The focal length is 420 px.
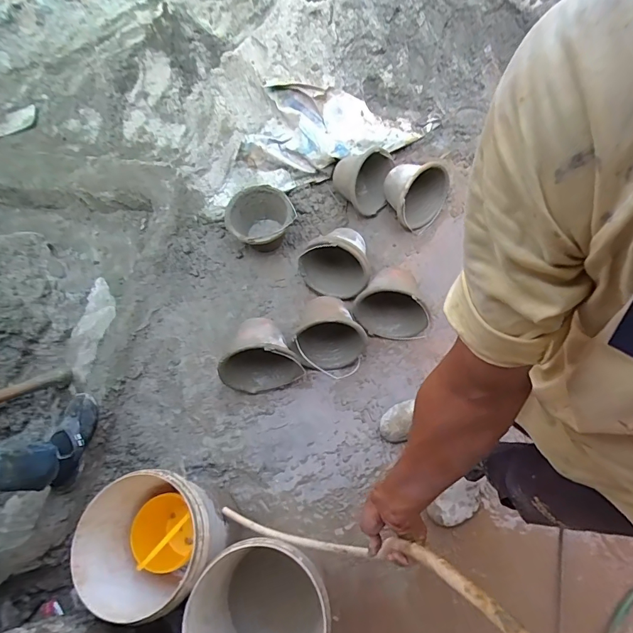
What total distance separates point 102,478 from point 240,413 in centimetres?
45.1

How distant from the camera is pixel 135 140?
1960 millimetres

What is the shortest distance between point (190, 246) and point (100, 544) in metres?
1.027

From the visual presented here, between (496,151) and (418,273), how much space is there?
136.9 centimetres

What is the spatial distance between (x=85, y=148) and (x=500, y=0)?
195.2 centimetres

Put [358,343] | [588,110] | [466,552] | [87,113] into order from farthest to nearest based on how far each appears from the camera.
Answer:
[87,113], [358,343], [466,552], [588,110]

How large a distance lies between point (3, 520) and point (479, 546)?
1.421 metres

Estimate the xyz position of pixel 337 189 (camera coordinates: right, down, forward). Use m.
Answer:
(0.085, -0.513, 1.699)

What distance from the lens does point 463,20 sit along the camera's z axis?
1.803 metres

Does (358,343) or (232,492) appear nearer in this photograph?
(232,492)

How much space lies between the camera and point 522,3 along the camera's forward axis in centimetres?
182.3

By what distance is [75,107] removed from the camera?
6.633ft

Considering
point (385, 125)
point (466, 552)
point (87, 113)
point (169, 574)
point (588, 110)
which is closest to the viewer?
point (588, 110)

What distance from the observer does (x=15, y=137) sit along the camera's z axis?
1.949m

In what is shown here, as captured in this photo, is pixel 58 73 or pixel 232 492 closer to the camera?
pixel 232 492

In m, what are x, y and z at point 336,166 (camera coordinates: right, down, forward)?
(0.077, -0.586, 1.651)

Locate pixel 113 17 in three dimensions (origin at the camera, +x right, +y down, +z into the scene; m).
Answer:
(-1.051, -1.544, 2.180)

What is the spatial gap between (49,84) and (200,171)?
104.1 centimetres

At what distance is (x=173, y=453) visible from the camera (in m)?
1.340

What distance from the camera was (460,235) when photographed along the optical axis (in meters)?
1.594

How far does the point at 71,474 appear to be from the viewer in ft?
3.955

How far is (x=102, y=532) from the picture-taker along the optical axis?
1.087 m

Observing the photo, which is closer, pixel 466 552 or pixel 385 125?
pixel 466 552
